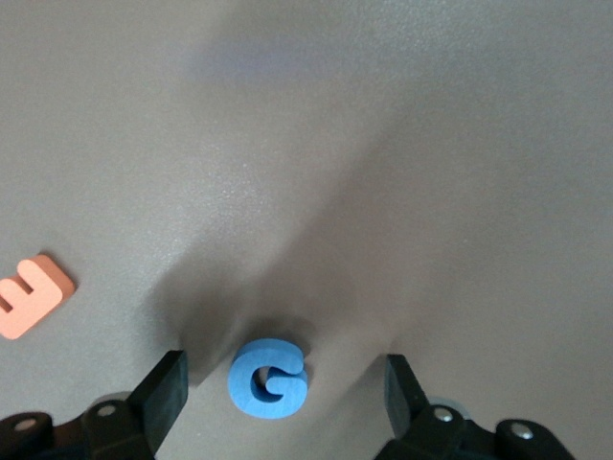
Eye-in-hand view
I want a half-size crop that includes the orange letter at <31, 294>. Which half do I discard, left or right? right
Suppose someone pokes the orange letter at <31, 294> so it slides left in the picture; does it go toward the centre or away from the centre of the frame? away from the centre
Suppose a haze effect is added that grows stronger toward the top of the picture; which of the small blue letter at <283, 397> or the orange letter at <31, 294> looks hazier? the orange letter
